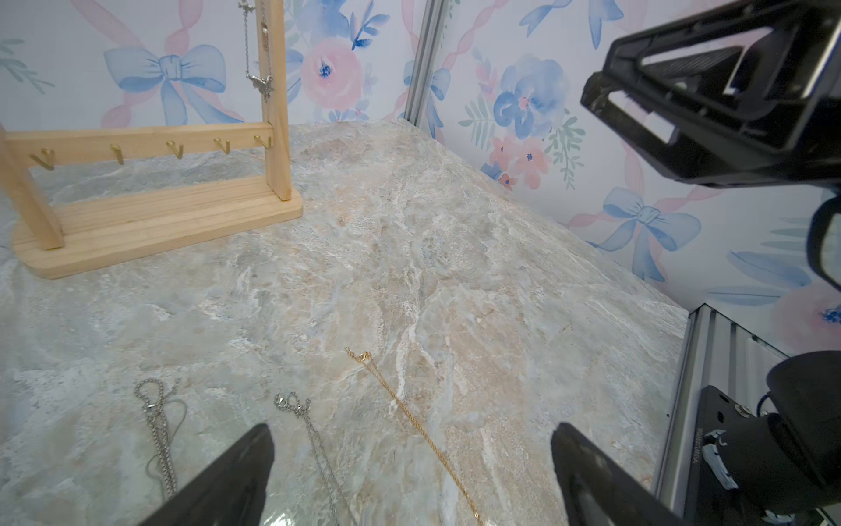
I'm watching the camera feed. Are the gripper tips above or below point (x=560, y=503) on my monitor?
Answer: above
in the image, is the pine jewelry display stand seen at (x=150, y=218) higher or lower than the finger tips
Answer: higher
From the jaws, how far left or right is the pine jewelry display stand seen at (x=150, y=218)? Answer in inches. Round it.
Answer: 11 in to the left
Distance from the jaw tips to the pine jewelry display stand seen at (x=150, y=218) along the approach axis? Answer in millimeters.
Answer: 233 mm
